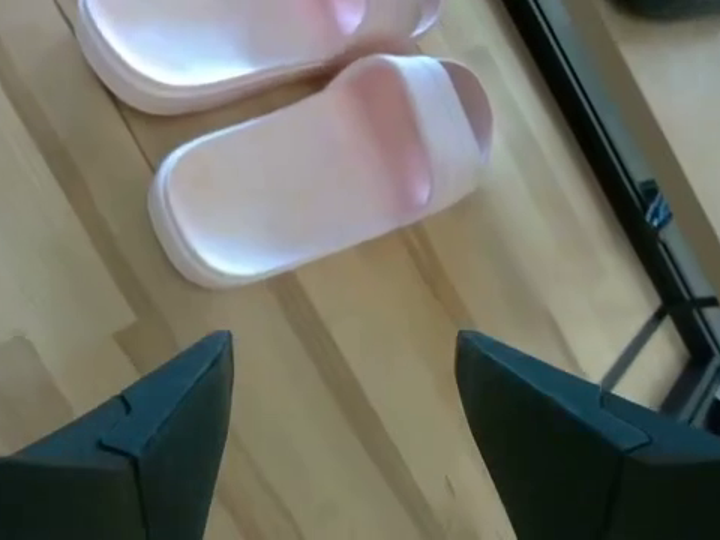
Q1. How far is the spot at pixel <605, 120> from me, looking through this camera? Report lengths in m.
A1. 0.456

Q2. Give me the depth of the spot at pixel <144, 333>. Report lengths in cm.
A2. 22.5

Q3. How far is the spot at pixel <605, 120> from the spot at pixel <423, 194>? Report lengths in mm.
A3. 268

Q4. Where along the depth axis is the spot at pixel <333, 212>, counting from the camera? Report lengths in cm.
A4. 27.3

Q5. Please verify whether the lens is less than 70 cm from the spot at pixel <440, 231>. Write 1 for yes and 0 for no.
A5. 1

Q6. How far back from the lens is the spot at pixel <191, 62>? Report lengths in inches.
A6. 9.6

